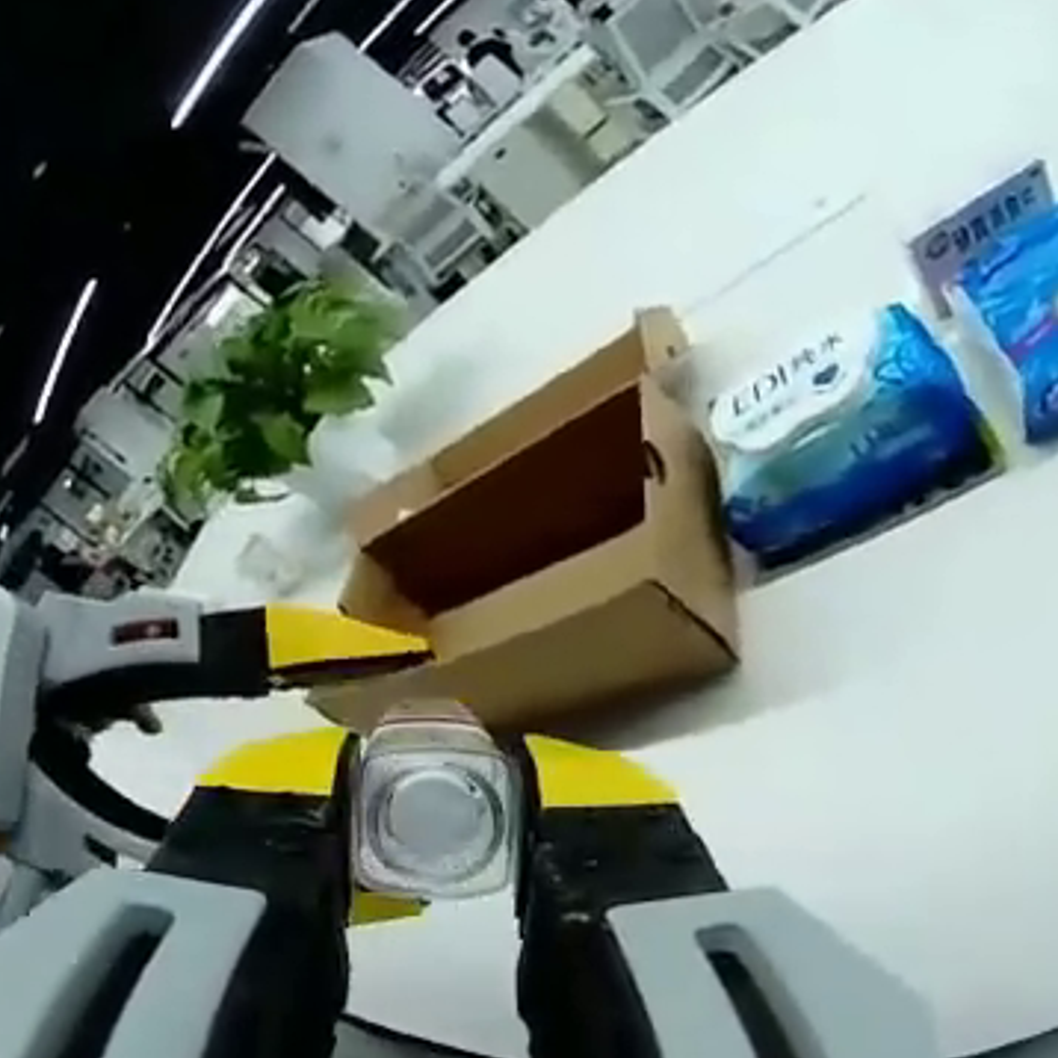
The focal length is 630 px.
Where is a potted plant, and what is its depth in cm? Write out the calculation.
Pixel: (255, 397)
Edges: (184, 396), (373, 396)
Size in the image = 373 − 184 = 189 px
True size ≈ 24.4 cm
Distance = focal length × true size / size in the image = 630 × 24.4 / 189 = 81.3 cm
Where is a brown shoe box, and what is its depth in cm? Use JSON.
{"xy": [539, 542], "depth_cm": 45.9}
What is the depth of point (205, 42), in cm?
342.5
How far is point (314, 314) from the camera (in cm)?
80.6
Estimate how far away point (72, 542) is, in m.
5.103
